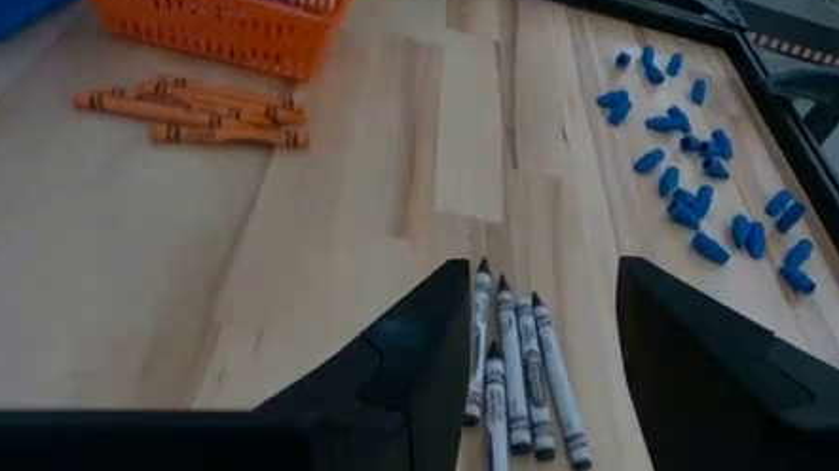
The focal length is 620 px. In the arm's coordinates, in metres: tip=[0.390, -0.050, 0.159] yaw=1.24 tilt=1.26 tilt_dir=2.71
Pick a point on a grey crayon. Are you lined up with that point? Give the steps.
Grey crayon: at (555, 359)
Going straight down, the gripper lands: below the image
Offset right in the image ~ 0.074 m
Offset up in the image ~ 0.098 m
Image right, in the arm's axes = (cos(yaw), sin(yaw)) = (cos(1.24), sin(1.24)) = (0.325, 0.946)
Image up, in the arm's axes = (-sin(yaw), cos(yaw)) = (-0.946, 0.325)
Move = offset right * image right + offset up * image up = 0.074 * (0.325, 0.946) + 0.098 * (-0.946, 0.325) = (-0.069, 0.102) m
Goal = tip + move = (0.390, -0.050) + (-0.069, 0.102) = (0.321, 0.052) m
Length of the move = sqrt((-0.069)**2 + 0.102**2) = 0.123 m
Lined up (within 0.02 m)? 0.123 >= 0.02, so no
